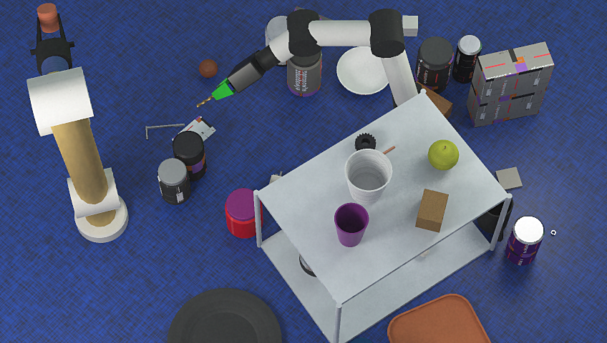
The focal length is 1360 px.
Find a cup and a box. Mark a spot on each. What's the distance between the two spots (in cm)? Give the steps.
Cup: pixel (367, 175), depth ~ 267.2 cm
Box: pixel (509, 84), depth ~ 287.9 cm
Offset across the image ~ 36.5 cm
Depth offset = 287.9 - 267.2 = 20.7 cm
Distance = sqrt(offset across the image**2 + depth offset**2) = sqrt(36.5**2 + 20.7**2) = 42.0 cm
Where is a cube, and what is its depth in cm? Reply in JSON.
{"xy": [410, 26], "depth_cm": 310.3}
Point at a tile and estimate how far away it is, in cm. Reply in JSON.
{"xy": [509, 179], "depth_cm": 296.4}
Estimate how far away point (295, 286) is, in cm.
285.1
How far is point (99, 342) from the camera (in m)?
2.804
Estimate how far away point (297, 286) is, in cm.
285.1
